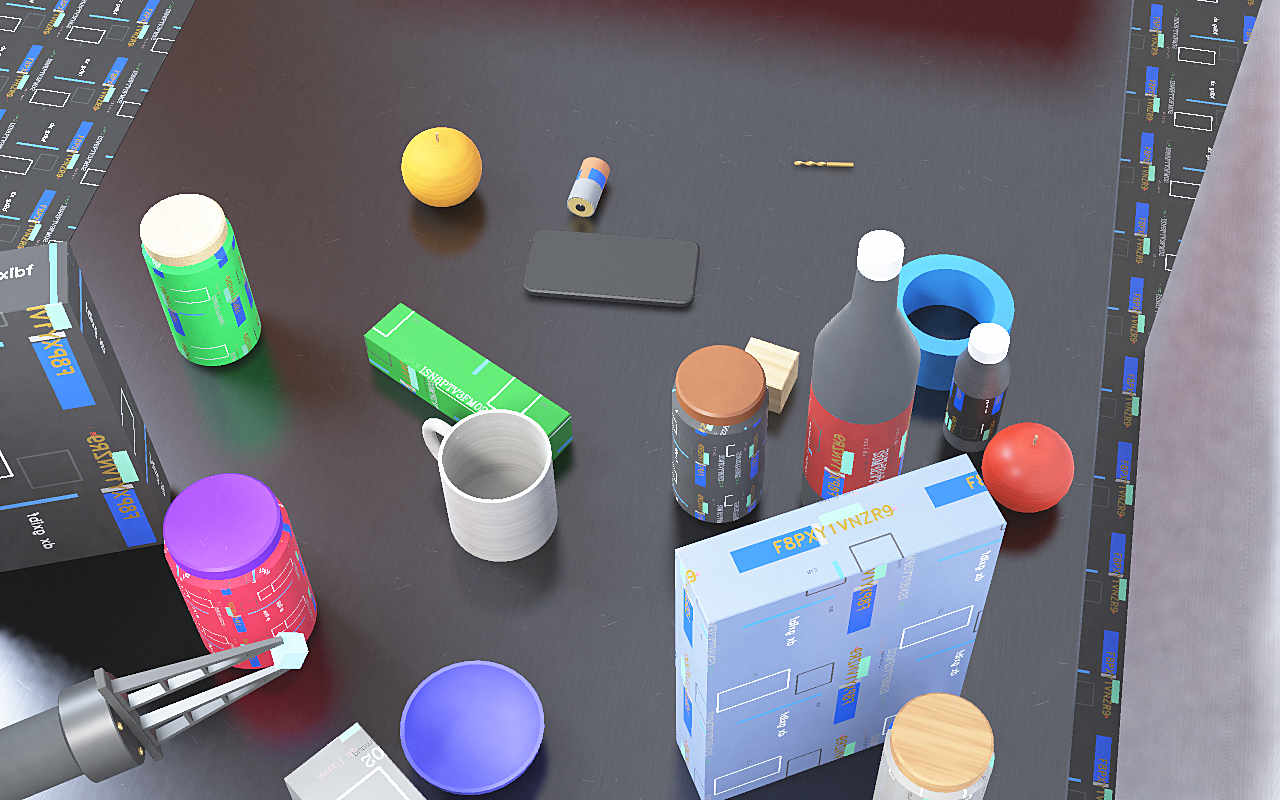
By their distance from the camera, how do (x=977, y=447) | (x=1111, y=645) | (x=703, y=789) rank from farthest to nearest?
(x=1111, y=645), (x=977, y=447), (x=703, y=789)

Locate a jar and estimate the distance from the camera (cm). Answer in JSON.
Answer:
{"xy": [719, 433], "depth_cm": 133.3}

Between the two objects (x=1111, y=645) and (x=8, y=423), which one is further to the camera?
(x=1111, y=645)

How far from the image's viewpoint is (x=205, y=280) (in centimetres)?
144.7

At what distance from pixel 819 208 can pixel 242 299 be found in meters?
0.514

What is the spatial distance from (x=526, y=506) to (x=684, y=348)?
0.244 meters

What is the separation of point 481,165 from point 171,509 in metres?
0.484

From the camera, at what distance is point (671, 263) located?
1586 millimetres

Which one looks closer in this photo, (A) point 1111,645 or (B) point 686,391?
(B) point 686,391

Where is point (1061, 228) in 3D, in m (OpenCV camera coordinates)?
(0.374, -0.152, 1.612)

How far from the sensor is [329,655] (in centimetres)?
137.6

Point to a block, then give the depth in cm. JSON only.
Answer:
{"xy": [290, 651], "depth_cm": 117.9}

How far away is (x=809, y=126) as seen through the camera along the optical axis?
1691 mm

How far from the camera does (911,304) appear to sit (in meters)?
1.549

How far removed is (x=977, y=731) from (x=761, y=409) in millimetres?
294

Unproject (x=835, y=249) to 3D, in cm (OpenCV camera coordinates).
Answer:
(17.2, -13.3, 160.3)

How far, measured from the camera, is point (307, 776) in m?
1.191

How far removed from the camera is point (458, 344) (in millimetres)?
1499

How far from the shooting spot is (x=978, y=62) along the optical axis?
1.737 meters
